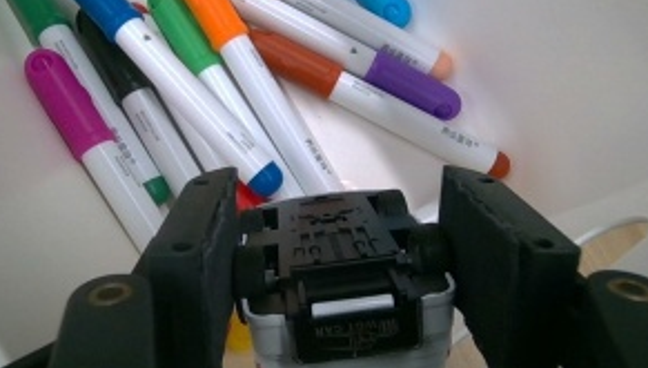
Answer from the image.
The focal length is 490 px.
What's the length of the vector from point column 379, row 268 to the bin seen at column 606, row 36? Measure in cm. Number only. 12.9
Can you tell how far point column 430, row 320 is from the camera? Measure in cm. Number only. 8.9
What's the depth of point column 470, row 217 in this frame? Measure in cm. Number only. 8.8
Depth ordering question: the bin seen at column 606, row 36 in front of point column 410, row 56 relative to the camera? yep
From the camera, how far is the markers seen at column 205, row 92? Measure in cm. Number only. 20.7
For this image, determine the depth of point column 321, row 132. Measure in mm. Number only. 228
